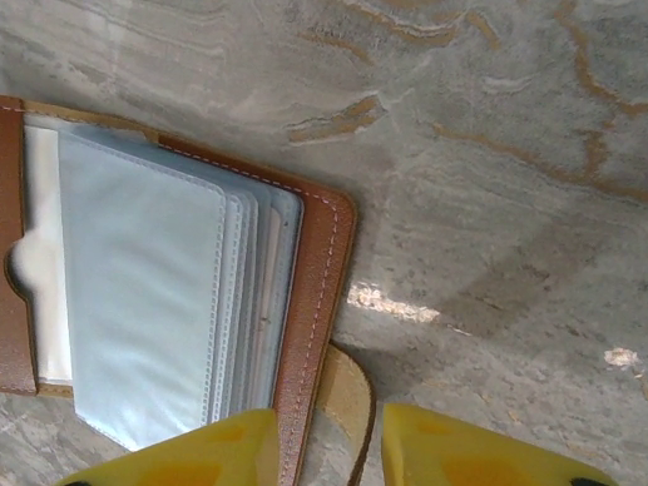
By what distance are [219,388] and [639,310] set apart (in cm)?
10.0

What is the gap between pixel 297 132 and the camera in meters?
0.114

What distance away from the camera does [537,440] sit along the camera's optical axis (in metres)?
0.113

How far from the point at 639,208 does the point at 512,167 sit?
0.078ft

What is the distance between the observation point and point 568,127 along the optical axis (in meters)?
0.090

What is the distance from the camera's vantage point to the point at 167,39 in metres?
0.122

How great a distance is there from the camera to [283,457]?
0.145m

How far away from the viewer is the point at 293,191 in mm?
115

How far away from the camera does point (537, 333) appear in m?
0.105

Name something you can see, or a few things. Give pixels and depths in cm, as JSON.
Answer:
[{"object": "marble bench", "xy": [524, 132], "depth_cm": 9.4}]

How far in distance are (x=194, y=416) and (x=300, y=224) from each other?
0.219 feet

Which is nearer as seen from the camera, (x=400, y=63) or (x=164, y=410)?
(x=400, y=63)

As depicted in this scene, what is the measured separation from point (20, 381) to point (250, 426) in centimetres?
12.8

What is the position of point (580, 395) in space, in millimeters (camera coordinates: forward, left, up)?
(105, -56, -33)

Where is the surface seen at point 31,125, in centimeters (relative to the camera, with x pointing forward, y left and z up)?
(13.6, 8.2, 3.3)

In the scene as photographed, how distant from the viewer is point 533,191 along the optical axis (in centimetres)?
9.7

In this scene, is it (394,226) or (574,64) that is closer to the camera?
(574,64)
